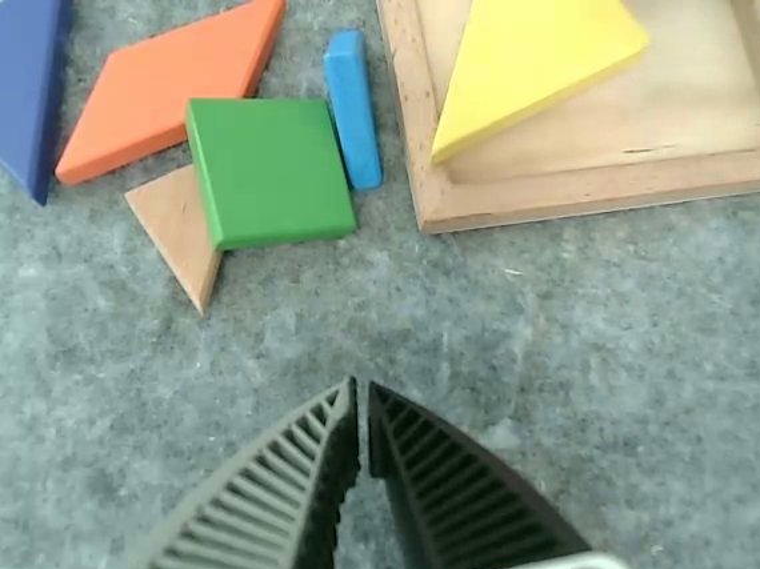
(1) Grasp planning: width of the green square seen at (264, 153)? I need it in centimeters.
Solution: Around 3.5 cm, I'd say.
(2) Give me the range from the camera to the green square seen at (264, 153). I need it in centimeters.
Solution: I'd estimate 15.3 cm.
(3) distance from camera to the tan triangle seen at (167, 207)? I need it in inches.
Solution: 6.0 in or so.
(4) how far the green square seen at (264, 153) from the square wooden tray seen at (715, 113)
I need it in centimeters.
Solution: Roughly 12.7 cm.
